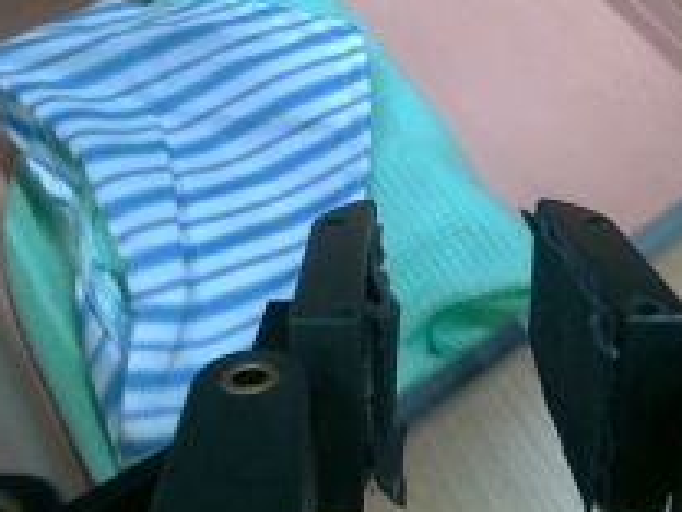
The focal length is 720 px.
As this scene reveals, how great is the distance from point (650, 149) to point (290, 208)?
0.126 metres

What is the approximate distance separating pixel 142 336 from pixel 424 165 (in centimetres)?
8.5

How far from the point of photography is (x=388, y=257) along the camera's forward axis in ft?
0.603

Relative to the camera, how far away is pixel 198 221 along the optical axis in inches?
7.50

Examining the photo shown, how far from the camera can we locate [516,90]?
9.51 inches

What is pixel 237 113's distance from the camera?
0.203 meters

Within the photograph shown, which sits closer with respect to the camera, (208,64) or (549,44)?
(208,64)

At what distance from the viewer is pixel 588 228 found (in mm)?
91

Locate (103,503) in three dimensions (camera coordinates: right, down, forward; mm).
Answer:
(-19, 20, 60)

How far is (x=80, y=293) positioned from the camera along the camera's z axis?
19.4cm

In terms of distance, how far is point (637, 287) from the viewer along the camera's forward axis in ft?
0.249

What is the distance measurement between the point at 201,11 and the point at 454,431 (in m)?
0.141

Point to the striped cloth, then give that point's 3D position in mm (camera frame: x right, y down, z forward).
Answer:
(195, 126), at (-41, -37, 204)

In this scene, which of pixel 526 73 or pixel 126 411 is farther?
pixel 526 73

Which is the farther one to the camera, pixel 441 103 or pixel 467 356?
pixel 441 103

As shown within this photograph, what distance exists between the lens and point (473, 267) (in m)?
0.177

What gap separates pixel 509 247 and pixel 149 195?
9.3 cm

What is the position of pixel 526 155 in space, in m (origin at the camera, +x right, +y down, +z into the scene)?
(0.062, -0.033, 0.231)
